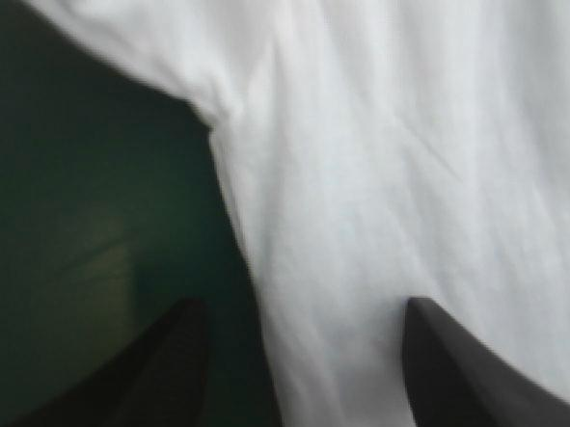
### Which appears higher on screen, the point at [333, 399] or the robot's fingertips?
The robot's fingertips.

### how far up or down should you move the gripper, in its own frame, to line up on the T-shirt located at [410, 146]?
Up by 0.046 meters.

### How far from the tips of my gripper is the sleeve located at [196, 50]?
0.072 meters.

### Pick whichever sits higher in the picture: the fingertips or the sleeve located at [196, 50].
The sleeve located at [196, 50].

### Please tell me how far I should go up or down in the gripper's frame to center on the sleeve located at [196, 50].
Up by 0.067 meters.

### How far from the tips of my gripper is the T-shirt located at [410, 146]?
0.052 meters.

